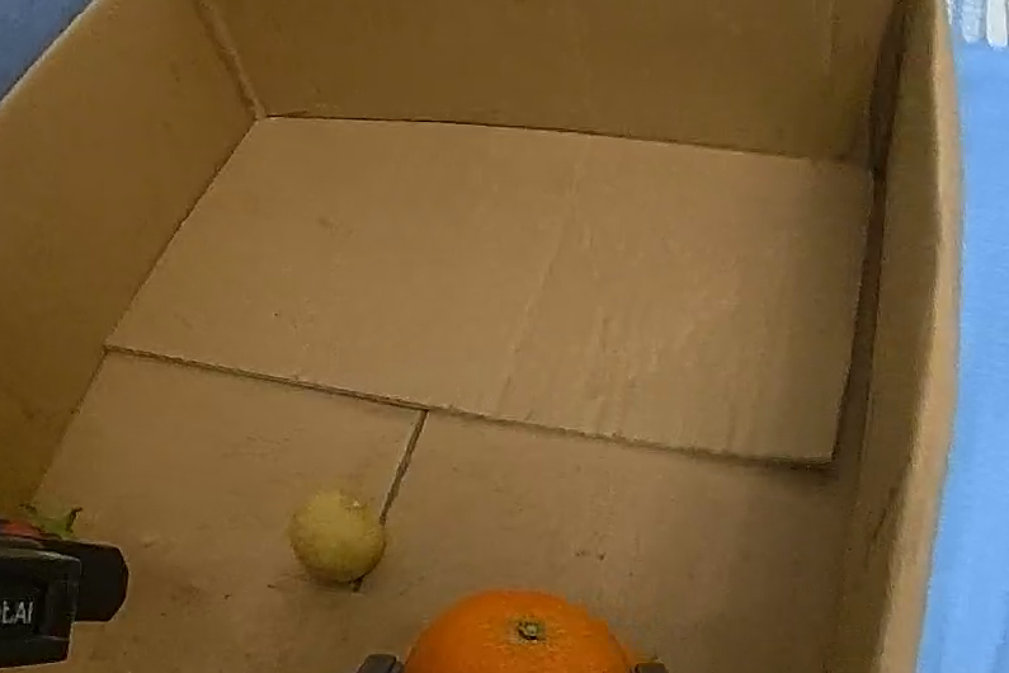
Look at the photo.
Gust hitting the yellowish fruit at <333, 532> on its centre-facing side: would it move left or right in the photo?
left

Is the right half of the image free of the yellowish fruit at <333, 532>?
yes

